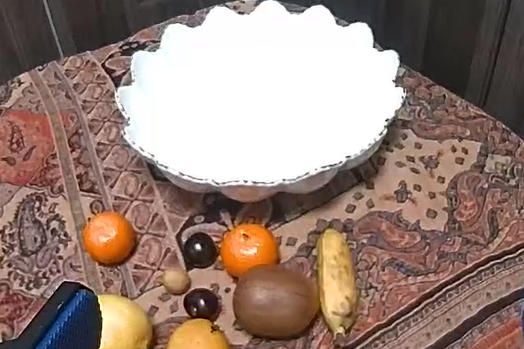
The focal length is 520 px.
depth of the kiwi at <273, 296>: 352 mm.
the kiwi at <273, 296> physical width: 62 mm.
shallower of the white scalloped bowl at <324, 100> and the banana at <338, 288>: The banana.
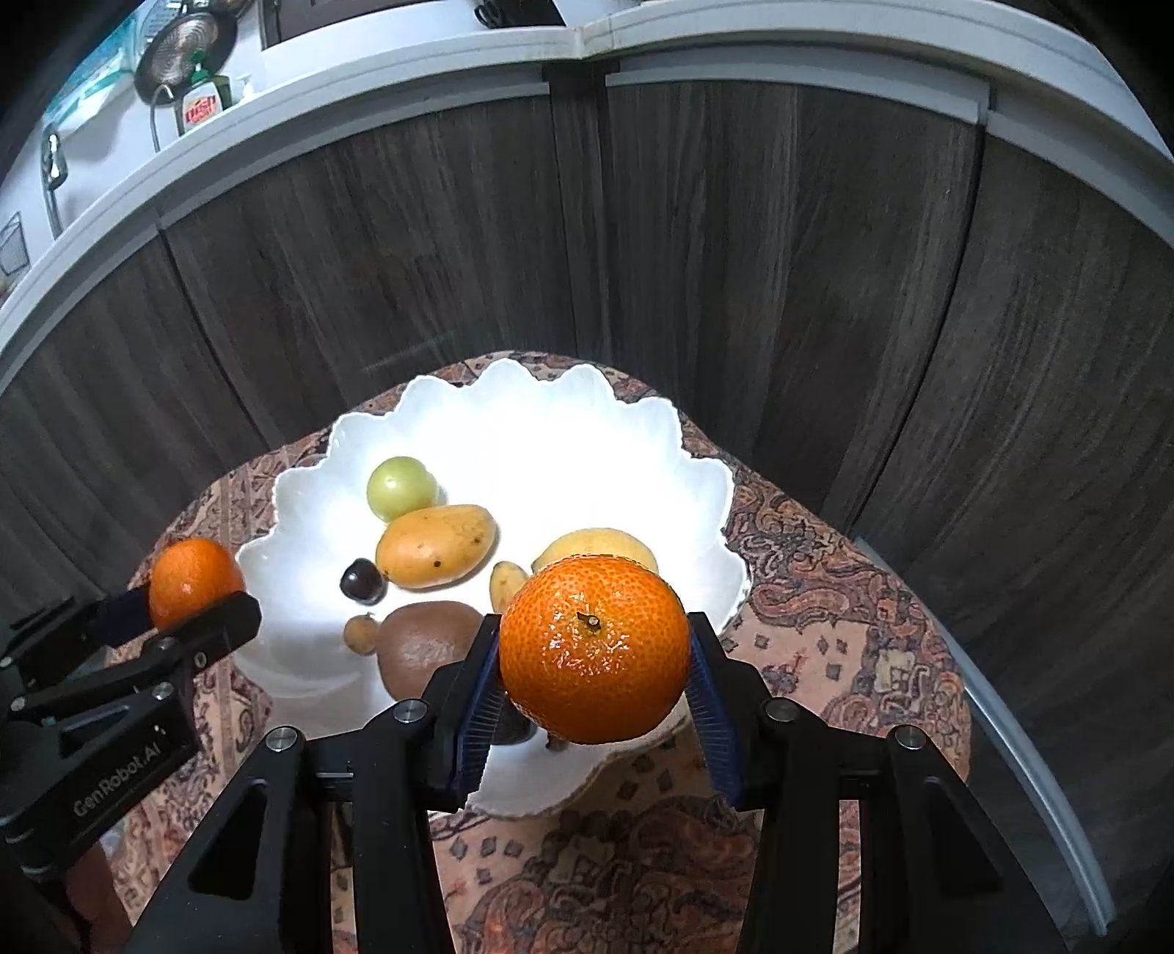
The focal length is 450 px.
depth of the white scalloped bowl at <556, 459>: 296 mm.
the orange-yellow fruit at <593, 650> physical width: 42 mm.
shallower of the green fruit at <401, 485> and the orange-yellow fruit at <593, 650>: The orange-yellow fruit.
